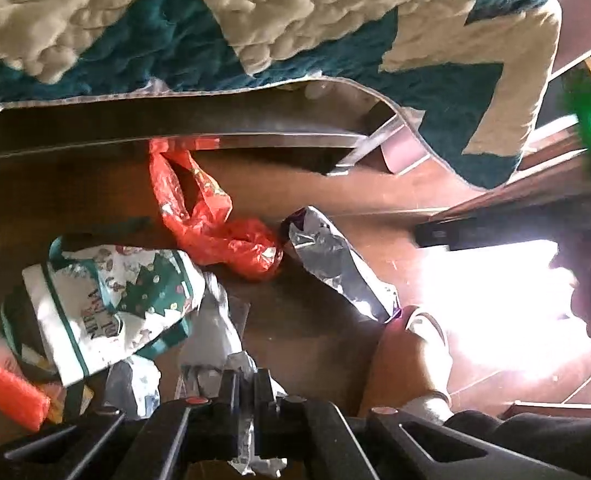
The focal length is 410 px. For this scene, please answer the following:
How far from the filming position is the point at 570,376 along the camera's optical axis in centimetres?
73.4

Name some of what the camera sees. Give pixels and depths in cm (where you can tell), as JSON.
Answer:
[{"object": "brown wooden floor", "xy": [331, 191], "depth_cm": 57.3}, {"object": "teal-and-cream zigzag quilt", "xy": [139, 17]}, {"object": "bright orange mesh tube", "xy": [3, 391]}, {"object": "small crumpled silvery wrapper", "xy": [134, 386], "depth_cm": 35.0}, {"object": "crumpled clear plastic wrapper", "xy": [216, 339]}, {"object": "red plastic carrier bag", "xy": [211, 224], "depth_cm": 46.4}]

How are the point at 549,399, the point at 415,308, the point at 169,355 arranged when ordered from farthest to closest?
1. the point at 549,399
2. the point at 415,308
3. the point at 169,355

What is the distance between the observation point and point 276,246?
46.5cm

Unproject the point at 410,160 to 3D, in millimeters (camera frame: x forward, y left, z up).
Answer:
(596, -175, 122)

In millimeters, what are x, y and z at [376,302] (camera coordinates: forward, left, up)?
(496, -101, -76)

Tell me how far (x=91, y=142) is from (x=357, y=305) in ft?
1.160

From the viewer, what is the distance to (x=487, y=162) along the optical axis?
1.469 feet

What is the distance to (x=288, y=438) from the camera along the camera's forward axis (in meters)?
0.093

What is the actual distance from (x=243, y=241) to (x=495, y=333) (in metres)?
0.483

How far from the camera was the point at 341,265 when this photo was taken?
1.557 ft

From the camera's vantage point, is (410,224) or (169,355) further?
(410,224)

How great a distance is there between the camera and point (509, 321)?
2.188 ft

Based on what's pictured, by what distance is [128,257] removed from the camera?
400 millimetres

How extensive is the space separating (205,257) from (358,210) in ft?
0.801

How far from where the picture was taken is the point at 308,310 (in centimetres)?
50.7

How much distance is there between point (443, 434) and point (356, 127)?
16.67 inches

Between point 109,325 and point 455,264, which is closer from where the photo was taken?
point 109,325
